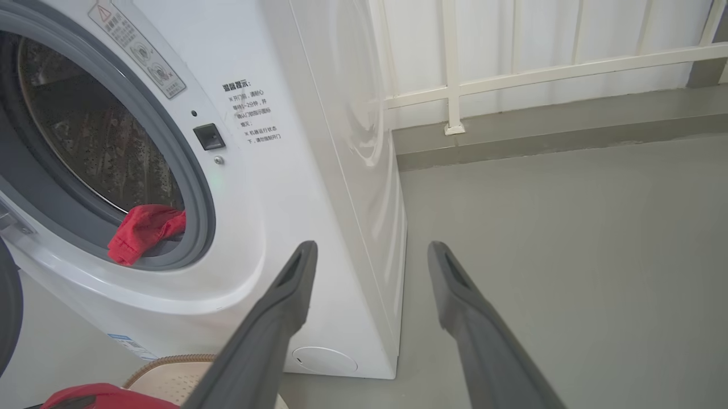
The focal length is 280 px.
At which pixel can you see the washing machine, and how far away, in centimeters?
(340, 170), 27.3 centimeters

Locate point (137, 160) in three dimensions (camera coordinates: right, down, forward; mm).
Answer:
(-468, -91, 560)

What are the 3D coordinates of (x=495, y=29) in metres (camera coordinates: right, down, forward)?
(0.390, -0.515, 0.795)

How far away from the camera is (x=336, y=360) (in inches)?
16.46

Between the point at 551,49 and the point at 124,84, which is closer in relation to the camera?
the point at 124,84

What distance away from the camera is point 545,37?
0.790 meters

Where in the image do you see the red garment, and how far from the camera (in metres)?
[144, 230], 0.383 metres

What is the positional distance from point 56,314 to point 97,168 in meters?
0.560

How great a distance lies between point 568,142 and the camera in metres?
0.845

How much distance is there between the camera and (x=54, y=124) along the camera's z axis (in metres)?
0.382

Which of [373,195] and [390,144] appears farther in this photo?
[390,144]

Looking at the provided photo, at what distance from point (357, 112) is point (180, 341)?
1.617ft

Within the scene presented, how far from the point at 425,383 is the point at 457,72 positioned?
0.840m

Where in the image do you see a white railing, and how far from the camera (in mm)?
(455, 74), 859 mm

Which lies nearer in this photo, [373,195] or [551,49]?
[373,195]

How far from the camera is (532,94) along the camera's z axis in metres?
0.931

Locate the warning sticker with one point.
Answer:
(136, 48)

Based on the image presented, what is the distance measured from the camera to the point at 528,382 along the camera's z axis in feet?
0.171

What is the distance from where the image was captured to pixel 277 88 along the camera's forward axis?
189 mm

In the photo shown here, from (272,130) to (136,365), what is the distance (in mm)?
719

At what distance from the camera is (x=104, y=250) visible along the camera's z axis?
15.00 inches
